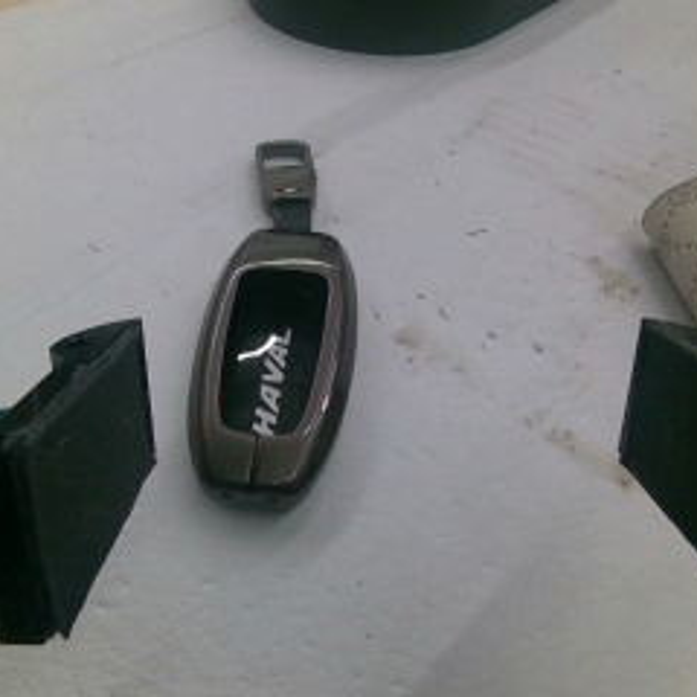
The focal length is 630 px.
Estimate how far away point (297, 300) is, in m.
0.170
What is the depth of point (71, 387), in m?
0.081
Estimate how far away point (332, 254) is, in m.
0.183
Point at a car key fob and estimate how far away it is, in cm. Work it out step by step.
Position in the image: (277, 341)
Opposite edges: (207, 309), (351, 341)
Span in pixels = sqrt((351 - 207)**2 + (341 - 309)**2) = 148 px
Actual span ~ 3.9 cm
Distance from the camera = focal length * actual span / span in pixels = 630 * 3.9 / 148 = 16.6 cm
